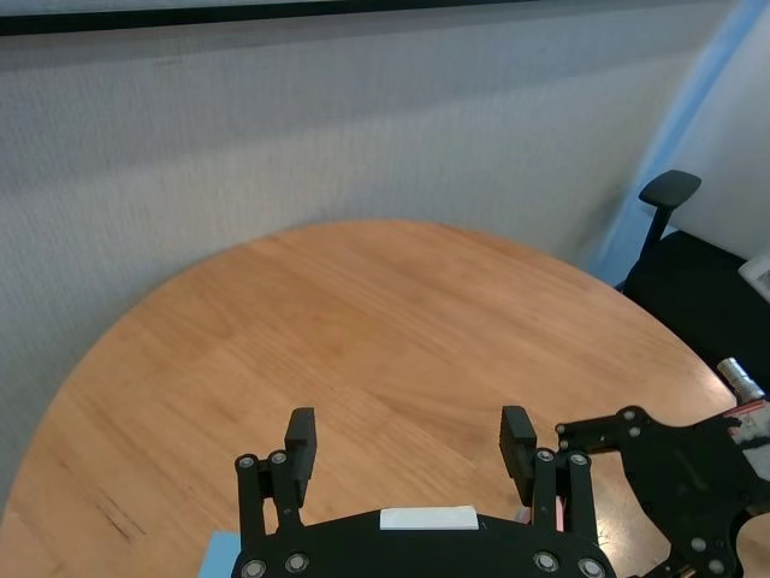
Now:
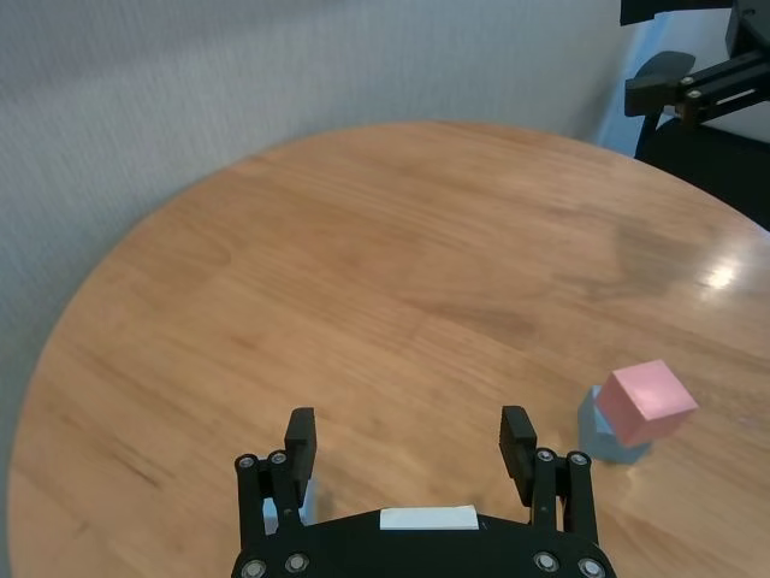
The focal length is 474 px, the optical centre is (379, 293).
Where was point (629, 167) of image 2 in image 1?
[604, 295]
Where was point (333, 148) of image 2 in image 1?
[342, 238]
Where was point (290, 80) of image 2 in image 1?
[313, 175]
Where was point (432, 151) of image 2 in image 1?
[430, 253]
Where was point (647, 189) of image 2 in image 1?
[617, 319]
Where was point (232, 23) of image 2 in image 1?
[269, 129]
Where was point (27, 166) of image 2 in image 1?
[74, 232]
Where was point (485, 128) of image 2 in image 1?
[482, 237]
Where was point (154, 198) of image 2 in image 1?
[177, 264]
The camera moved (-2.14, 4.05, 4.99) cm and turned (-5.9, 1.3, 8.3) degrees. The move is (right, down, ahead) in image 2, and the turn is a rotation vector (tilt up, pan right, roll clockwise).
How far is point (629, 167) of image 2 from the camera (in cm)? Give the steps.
Match in image 1: (604, 295)
Lens distortion: small
With the camera's turn undone = (604, 295) rotated by (5.9, -1.3, -8.3) degrees = (587, 215)
Parallax in y = 215 - 167 = 48 px
Pixels from centre = 215 - 293 = -78 px
Depth = (focal length * move down - pixels from centre * move ahead) / parallax = (474 * 4.05 - (-78) * 4.99) / 48 = (1919.7 - (-389.22)) / 48 = 2308.92 / 48 = 48.1 cm
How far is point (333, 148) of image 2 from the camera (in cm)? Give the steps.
Match in image 1: (342, 238)
Lens distortion: small
With the camera's turn undone = (342, 238) rotated by (5.9, -1.3, -8.3) degrees = (319, 195)
Parallax in y = 195 - 148 = 47 px
Pixels from centre = 195 - 293 = -98 px
Depth = (focal length * move down - pixels from centre * move ahead) / parallax = (474 * 4.05 - (-98) * 4.99) / 47 = (1919.7 - (-489.02)) / 47 = 2408.72 / 47 = 51.2 cm
